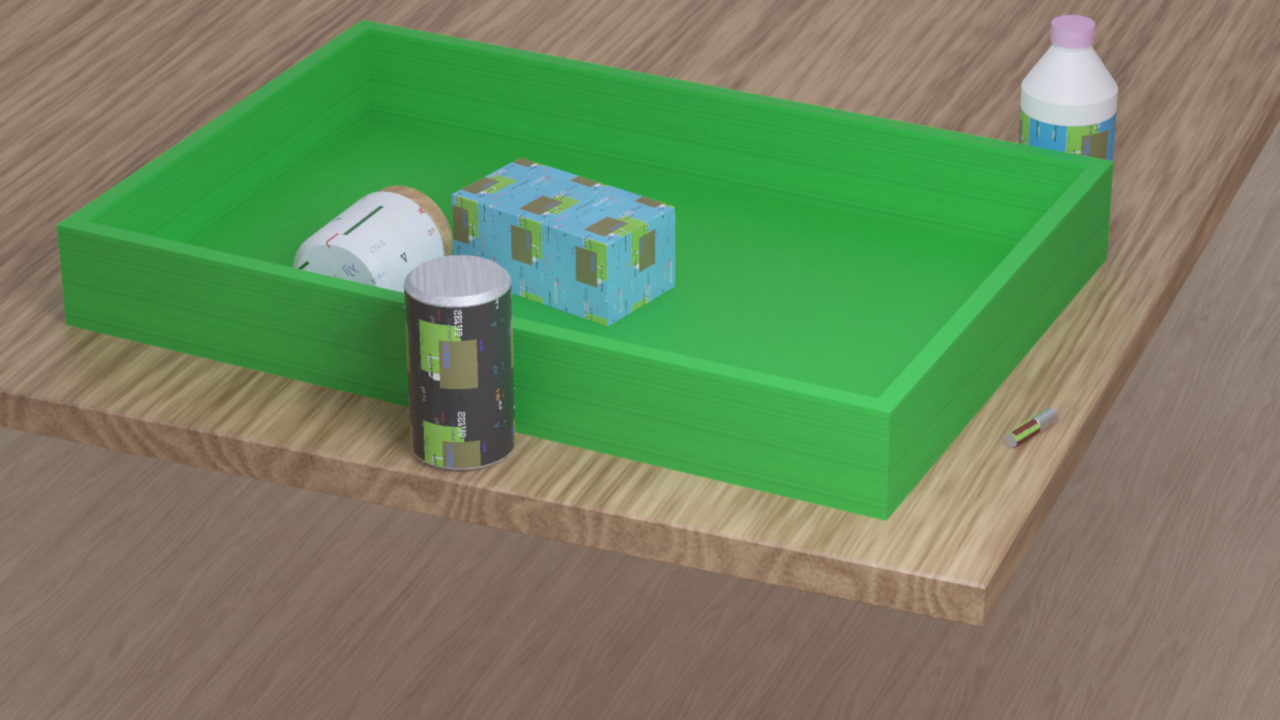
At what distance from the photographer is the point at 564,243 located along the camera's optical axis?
2.28 meters

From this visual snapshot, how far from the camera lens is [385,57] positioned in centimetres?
256.9

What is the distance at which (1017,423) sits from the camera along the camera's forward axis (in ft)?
7.12

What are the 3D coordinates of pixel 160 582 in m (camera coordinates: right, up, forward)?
(-0.453, -0.210, 3.212)

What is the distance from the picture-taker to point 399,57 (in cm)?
256.4

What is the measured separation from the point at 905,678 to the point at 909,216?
747 millimetres

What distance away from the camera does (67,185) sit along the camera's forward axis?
8.195ft

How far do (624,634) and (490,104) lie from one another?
0.74 m

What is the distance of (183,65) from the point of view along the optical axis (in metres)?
2.70

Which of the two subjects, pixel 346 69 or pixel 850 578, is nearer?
pixel 850 578

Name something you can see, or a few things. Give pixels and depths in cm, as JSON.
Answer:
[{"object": "box", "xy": [568, 239], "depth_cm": 227.6}, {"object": "battery", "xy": [1031, 428], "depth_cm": 214.6}]

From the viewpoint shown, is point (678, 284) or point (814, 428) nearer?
point (814, 428)

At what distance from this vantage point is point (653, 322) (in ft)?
7.52

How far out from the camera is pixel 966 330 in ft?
6.98

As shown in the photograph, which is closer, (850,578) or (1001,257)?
(850,578)

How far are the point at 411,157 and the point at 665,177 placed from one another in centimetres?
19.3

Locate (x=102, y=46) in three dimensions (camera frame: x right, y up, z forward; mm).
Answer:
(-432, 252, 2732)

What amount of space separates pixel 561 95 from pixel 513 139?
60 mm
